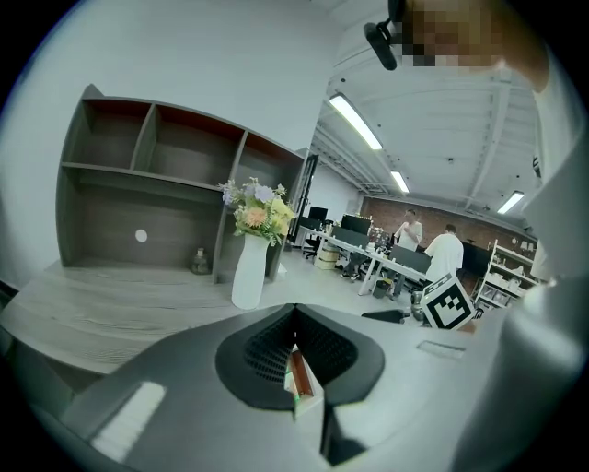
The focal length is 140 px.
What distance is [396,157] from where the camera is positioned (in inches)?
93.81

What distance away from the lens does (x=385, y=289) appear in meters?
2.131

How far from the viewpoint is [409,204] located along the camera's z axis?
384.4 centimetres

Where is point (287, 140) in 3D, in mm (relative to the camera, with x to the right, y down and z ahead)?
(-28, -453, 585)

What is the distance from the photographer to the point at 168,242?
42.6cm

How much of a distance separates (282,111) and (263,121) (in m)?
0.117

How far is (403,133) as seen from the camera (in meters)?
1.628

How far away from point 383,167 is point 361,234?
2.202 m

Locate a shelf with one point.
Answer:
(139, 167)

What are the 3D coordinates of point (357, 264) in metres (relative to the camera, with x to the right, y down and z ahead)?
(1.354, 0.600, 2.760)

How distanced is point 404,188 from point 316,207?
243.3 centimetres

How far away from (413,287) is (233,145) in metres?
4.818

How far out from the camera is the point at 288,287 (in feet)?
1.946

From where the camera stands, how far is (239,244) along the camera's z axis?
59.7 centimetres

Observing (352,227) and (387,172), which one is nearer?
(352,227)

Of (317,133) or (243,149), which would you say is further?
(317,133)

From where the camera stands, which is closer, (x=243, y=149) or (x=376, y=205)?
(x=243, y=149)

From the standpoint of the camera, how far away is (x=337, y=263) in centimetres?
369.6
